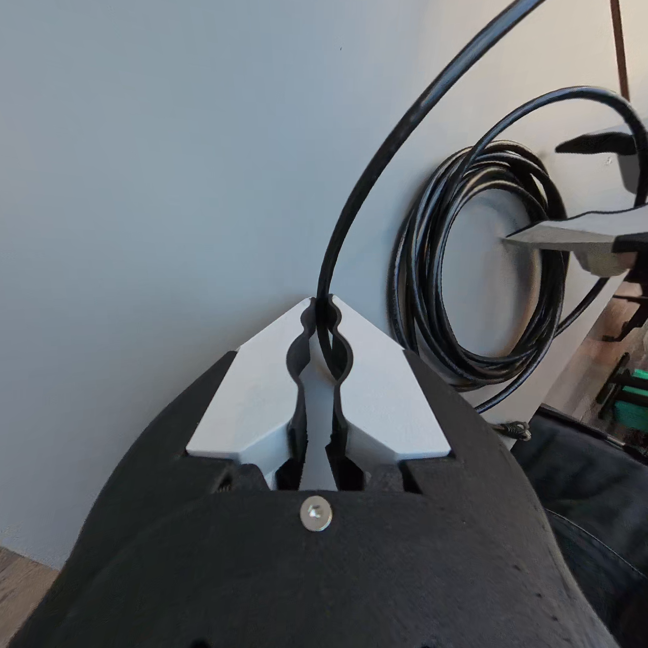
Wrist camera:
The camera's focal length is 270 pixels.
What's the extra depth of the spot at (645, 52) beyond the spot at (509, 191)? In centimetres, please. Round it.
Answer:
8 centimetres
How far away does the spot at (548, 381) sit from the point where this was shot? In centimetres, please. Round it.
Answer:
29 centimetres
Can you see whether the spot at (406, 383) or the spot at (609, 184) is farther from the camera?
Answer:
The spot at (609, 184)
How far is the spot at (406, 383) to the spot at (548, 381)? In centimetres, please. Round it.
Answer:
31 centimetres
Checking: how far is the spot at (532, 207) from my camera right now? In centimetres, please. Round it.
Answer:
22 centimetres
